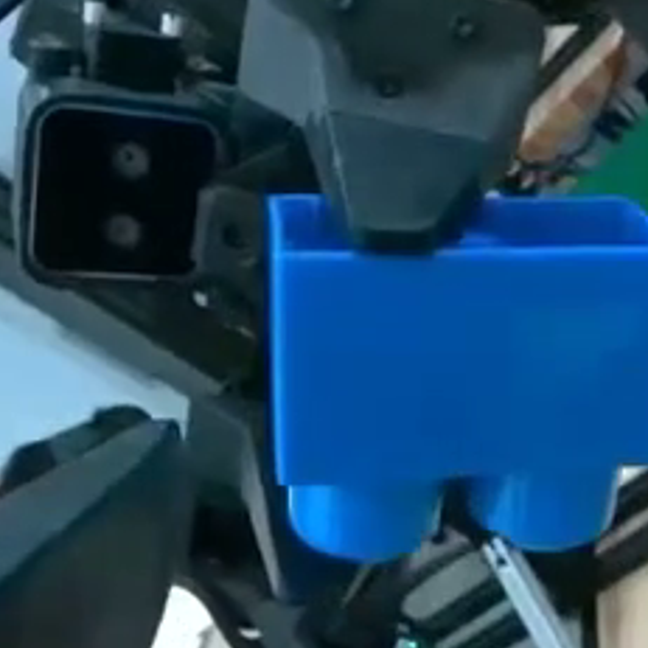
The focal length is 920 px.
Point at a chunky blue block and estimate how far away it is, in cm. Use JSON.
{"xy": [472, 360], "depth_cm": 13.6}
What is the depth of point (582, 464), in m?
0.144
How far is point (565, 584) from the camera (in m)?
0.758
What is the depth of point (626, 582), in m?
0.742
